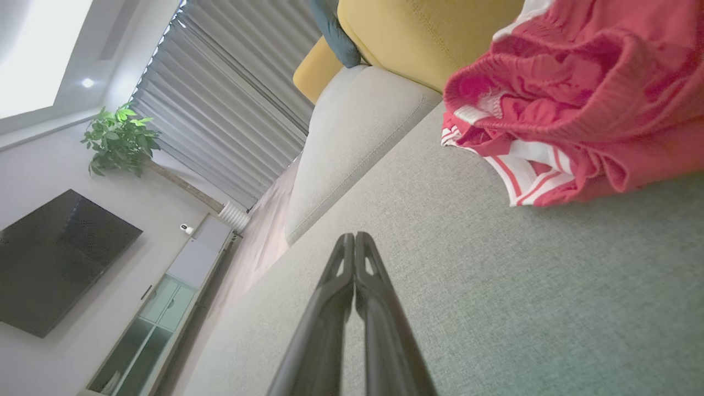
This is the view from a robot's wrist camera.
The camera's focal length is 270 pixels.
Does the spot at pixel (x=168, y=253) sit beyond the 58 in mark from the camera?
yes
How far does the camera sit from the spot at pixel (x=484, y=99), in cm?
Looks like 18.3 cm.
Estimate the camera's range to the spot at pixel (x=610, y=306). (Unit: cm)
Around 12.7 cm.
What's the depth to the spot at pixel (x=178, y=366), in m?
It's 2.110 m away.
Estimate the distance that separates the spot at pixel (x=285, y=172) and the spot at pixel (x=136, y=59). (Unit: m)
Roughly 2.218 m.
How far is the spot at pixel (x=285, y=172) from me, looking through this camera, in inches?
Close to 153.8 in.
